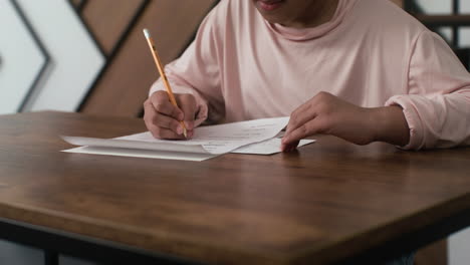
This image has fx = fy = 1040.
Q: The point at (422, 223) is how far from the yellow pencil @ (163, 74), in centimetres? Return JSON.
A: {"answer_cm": 60.6}
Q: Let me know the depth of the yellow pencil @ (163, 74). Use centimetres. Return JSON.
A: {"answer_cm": 157.6}
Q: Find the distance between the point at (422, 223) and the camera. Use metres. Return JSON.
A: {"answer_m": 1.085}
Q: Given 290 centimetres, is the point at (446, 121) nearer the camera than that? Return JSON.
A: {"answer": true}
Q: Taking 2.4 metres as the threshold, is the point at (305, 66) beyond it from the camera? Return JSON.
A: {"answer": false}
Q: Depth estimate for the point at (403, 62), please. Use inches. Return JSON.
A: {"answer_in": 64.7}
